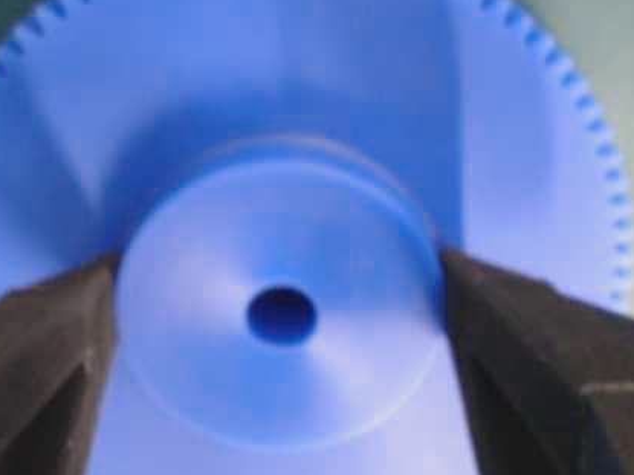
<question>From where this photo was taken, how far away is the spot at pixel x=248, y=358 (m)? Roughly is fine. Answer in a sentence.</question>
<answer>Relative to the camera, the spot at pixel x=248, y=358 sits at a depth of 0.16 m.</answer>
<question>From the camera's point of view, which is nearer: the spot at pixel x=43, y=361 or the spot at pixel x=38, y=86? Answer in a sentence.</question>
<answer>Checking the spot at pixel x=43, y=361 against the spot at pixel x=38, y=86, the one with less depth is the spot at pixel x=43, y=361.</answer>
<question>Along the viewing direction, how far away is the spot at pixel x=168, y=341 (m)? Roughly is fine. Answer in a sentence.</question>
<answer>Relative to the camera, the spot at pixel x=168, y=341 sits at a depth of 0.16 m.</answer>
<question>Give me the range from the camera to the spot at pixel x=532, y=104. Use m. Roughly is fine. Answer in a sentence.</question>
<answer>The depth of the spot at pixel x=532, y=104 is 0.16 m.</answer>
<question>From the camera's point of view, is the spot at pixel x=124, y=214 more than 0.08 m away? (Y/N)</question>
<answer>Y</answer>
